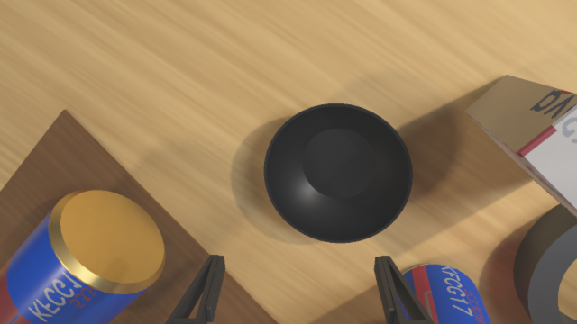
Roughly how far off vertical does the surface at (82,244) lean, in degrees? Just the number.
0
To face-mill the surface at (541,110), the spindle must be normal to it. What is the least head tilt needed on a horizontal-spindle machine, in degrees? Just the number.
0
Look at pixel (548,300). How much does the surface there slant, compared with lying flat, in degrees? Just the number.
0
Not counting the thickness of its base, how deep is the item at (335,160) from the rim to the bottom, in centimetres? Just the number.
2.3
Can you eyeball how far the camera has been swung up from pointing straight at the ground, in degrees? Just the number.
21
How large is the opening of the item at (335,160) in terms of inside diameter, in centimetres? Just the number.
7.7
